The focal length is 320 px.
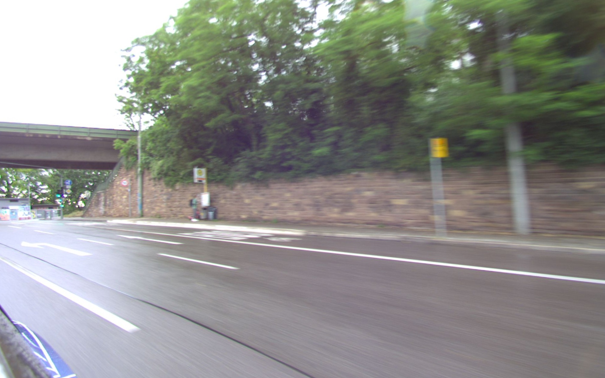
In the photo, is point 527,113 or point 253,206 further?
point 253,206

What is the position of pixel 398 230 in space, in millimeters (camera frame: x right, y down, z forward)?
(3569, 1515, 12032)

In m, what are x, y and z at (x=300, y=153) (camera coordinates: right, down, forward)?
(-0.11, -1.87, 17.26)

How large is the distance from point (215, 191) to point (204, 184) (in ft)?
4.36

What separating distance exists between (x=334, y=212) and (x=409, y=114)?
555 cm

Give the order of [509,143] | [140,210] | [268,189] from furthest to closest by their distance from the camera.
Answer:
1. [140,210]
2. [268,189]
3. [509,143]

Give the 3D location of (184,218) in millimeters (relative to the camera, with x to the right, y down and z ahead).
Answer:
(-8190, 1951, 22204)

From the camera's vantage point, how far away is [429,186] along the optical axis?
42.1 feet

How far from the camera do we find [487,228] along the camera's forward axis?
11.5 m

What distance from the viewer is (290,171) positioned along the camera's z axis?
1698cm

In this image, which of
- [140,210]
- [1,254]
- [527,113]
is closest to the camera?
[1,254]

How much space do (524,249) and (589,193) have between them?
349 centimetres

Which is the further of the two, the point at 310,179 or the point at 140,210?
the point at 140,210

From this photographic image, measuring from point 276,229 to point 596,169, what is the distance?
11.3 metres

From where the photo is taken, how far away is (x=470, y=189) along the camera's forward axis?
1199 centimetres

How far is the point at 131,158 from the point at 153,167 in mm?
8617

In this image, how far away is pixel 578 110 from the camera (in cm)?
1015

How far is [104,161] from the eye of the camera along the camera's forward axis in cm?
4056

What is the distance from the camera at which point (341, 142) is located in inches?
723

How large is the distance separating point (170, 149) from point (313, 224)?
13.3m

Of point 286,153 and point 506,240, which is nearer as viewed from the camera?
point 506,240

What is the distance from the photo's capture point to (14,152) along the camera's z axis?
31.8 metres

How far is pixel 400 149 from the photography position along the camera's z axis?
13682 millimetres
